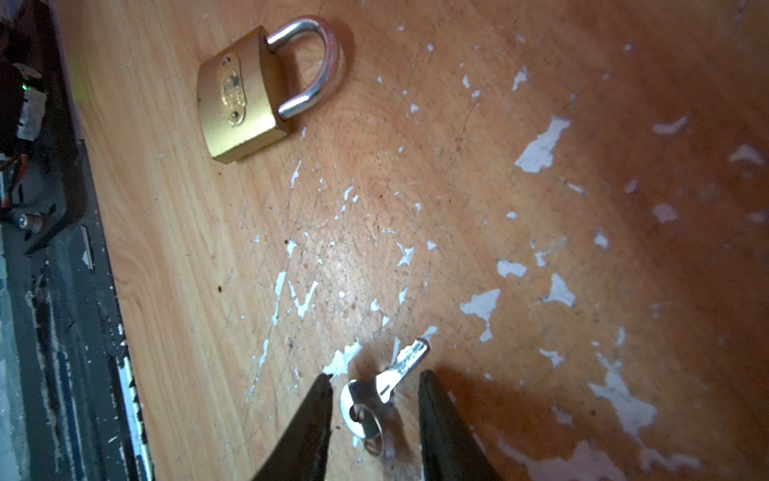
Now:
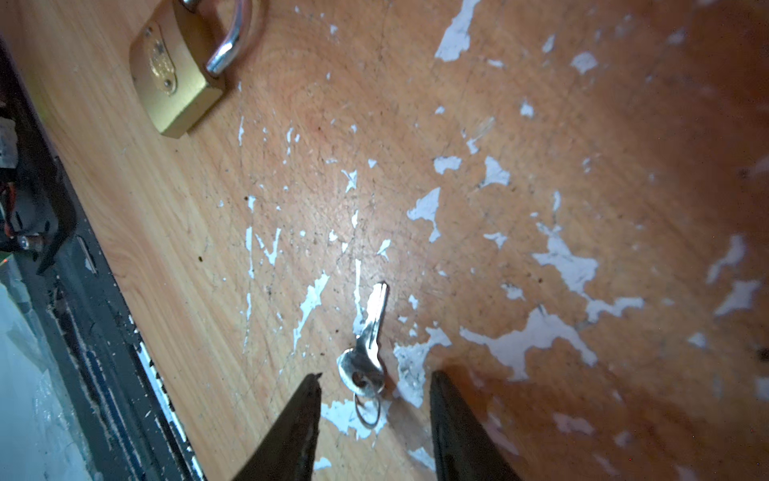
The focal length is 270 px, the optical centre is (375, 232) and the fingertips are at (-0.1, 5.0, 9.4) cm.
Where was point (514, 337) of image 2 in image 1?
[557, 464]
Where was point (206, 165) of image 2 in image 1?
[249, 196]
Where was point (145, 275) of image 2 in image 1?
[151, 289]
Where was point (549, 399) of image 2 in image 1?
out of view
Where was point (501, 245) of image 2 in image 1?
[557, 365]
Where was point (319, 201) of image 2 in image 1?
[366, 267]
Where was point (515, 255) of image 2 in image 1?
[570, 379]
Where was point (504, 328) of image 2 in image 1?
[547, 452]
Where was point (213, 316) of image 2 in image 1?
[219, 353]
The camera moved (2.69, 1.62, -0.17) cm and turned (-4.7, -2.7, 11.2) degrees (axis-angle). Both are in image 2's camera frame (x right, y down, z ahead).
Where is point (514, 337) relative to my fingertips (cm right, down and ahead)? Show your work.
In image 1: (557, 464)
Lens distortion: small
With the camera's turn undone = (557, 464) rotated by (4.7, 2.7, -11.2) degrees = (604, 397)
Shift in x = 604 - 514 = 90 px
Pixels from centre = 604 - 375 = 229 px
Depth = (focal length × move right - pixels from centre × move ahead) / shift = (270 × 2.69 - 229 × (-0.17)) / 90 = (726.3 - (-38.93)) / 90 = 765.23 / 90 = 8.5 cm
Right of the camera ≈ 4.4 cm
Down from the camera ≈ 3.1 cm
From the fingertips = (right, down, depth) - fingertips = (4.4, 3.1, 8.5) - (-0.1, 5.0, 9.4) = (4.5, -1.9, -0.9) cm
Between the fingers? no
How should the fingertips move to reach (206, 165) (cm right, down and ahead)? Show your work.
In image 1: (249, 196)
Lens distortion: small
With the camera's turn undone = (249, 196) rotated by (4.7, 2.7, -11.2) degrees = (256, 198)
Shift in x = 256 - 206 = 50 px
Pixels from centre = 256 - 375 = -119 px
Depth = (focal length × move right - pixels from centre × move ahead) / shift = (270 × 2.69 - (-119) × (-0.17)) / 50 = (726.3 - 20.23) / 50 = 706.07 / 50 = 14.1 cm
Right of the camera ≈ -8.8 cm
Down from the camera ≈ -3.3 cm
From the fingertips = (right, down, depth) - fingertips = (-8.8, -3.3, 14.1) - (-0.1, 5.0, 9.4) = (-8.7, -8.3, 4.7) cm
Between the fingers? no
